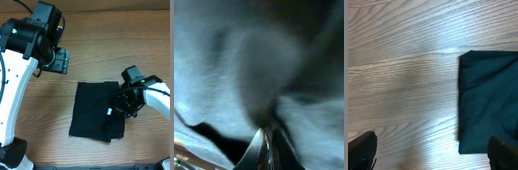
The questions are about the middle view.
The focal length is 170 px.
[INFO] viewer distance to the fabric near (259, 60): 10.8 cm
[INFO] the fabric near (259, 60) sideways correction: left by 0.6 cm
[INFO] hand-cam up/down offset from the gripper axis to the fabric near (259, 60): up by 3.5 cm
